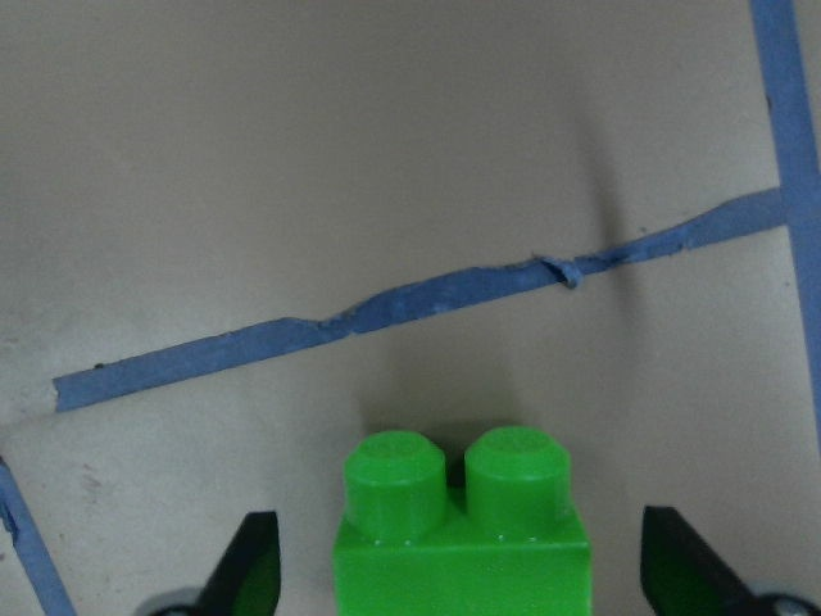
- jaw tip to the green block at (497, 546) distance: 0.02 m
